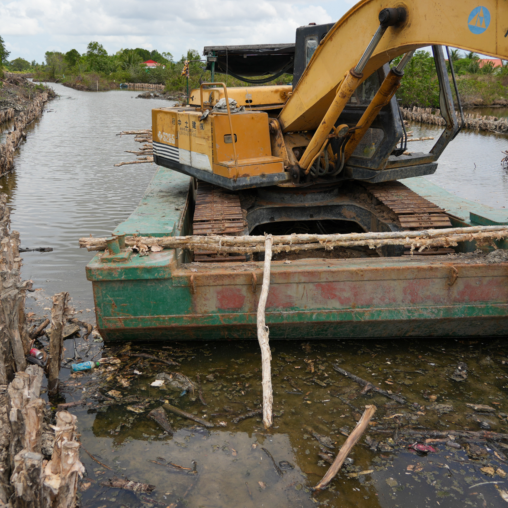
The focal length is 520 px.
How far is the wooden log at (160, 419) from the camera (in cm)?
424.2
